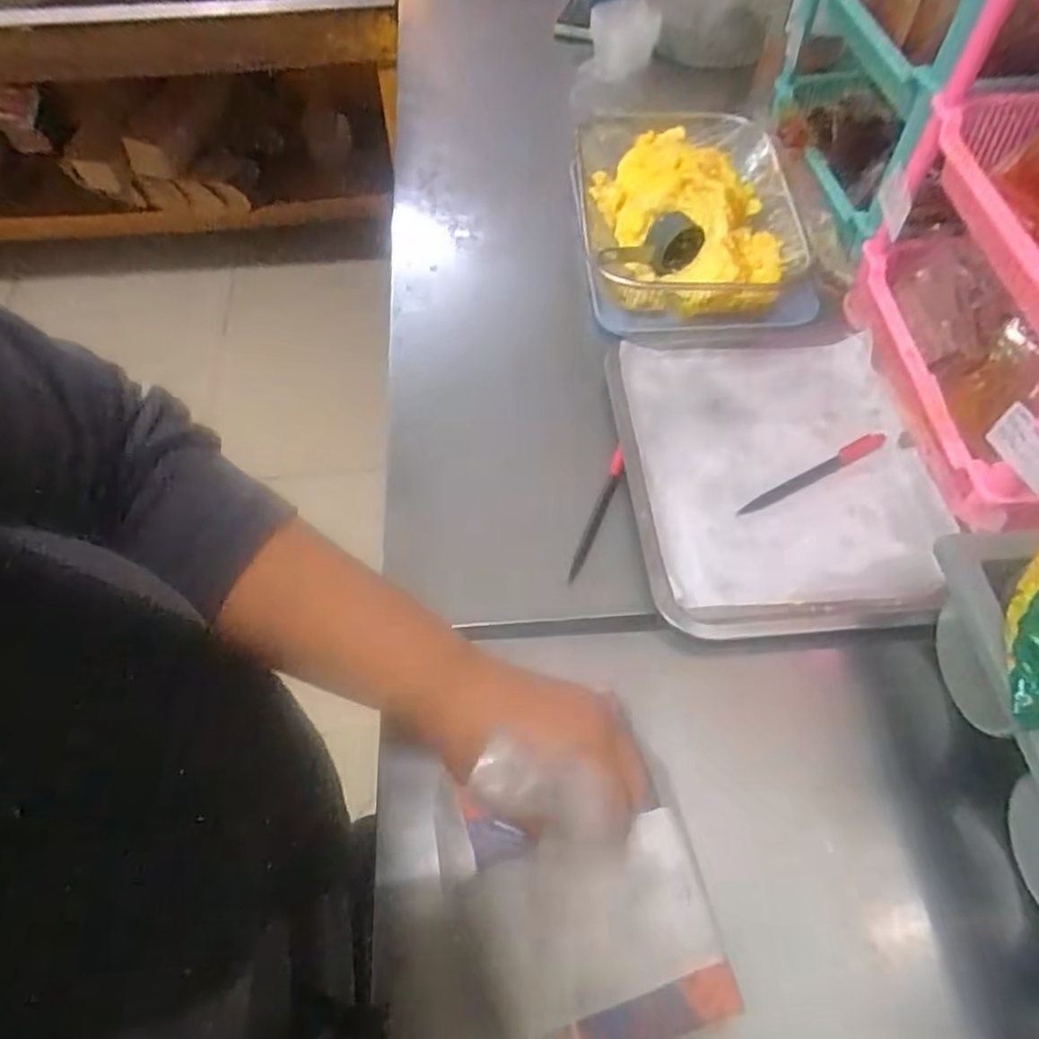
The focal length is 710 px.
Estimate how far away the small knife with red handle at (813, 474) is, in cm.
58.3
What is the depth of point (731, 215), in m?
0.672
